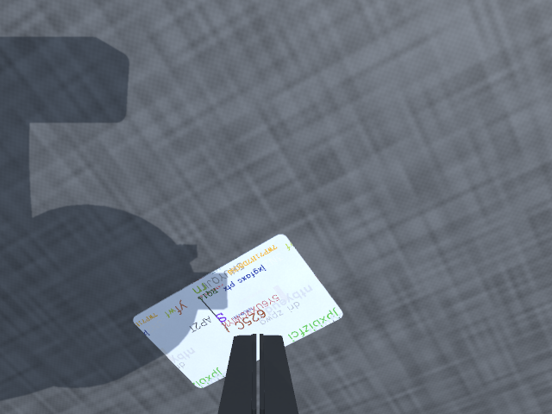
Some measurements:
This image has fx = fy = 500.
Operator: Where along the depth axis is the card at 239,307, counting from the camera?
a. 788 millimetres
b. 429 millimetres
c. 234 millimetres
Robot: c
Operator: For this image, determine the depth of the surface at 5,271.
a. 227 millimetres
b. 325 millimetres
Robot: a
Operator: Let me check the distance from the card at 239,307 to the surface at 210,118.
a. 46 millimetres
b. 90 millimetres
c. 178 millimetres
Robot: b
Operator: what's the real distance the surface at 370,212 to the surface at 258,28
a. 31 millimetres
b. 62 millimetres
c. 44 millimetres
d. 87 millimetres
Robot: d
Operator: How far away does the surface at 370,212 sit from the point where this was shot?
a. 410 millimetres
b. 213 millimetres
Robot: b
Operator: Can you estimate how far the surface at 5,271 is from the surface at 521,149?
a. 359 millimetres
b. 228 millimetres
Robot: b
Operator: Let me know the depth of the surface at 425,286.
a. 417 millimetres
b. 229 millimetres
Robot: b
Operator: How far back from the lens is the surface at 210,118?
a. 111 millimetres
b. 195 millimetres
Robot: b
